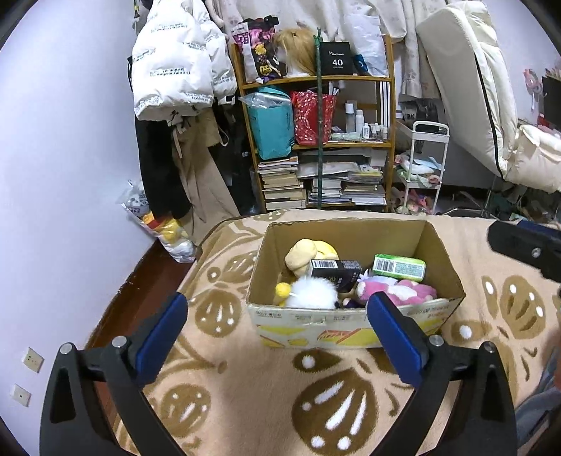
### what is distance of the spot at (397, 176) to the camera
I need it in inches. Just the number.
38.2

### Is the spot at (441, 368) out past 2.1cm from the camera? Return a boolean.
True

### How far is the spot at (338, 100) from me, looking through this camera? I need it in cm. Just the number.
92.8

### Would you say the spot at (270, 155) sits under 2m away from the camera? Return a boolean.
True

